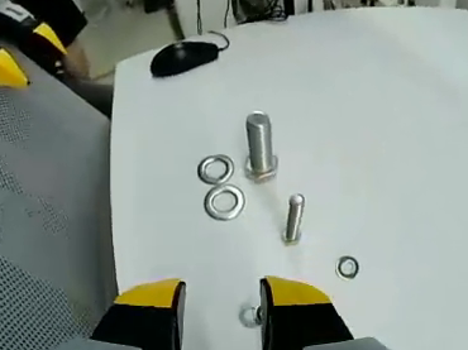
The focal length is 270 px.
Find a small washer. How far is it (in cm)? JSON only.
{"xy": [223, 215], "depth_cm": 22.7}
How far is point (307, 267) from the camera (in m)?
0.183
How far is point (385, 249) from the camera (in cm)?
17.4
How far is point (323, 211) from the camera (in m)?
0.209
